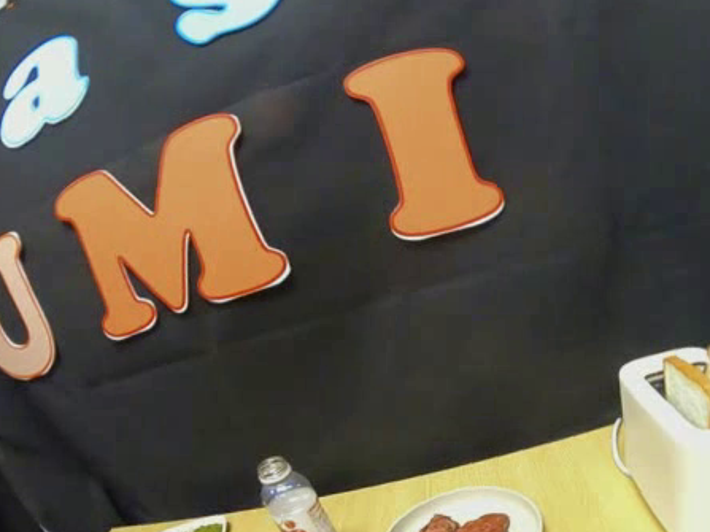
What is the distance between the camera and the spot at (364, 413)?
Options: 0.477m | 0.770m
0.770m
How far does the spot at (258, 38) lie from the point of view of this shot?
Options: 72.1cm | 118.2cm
72.1cm
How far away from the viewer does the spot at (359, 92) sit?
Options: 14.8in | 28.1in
28.1in
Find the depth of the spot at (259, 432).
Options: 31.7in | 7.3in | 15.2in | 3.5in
31.7in
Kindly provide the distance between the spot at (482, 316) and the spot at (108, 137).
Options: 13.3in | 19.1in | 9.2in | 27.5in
27.5in
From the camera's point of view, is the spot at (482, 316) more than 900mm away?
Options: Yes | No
No
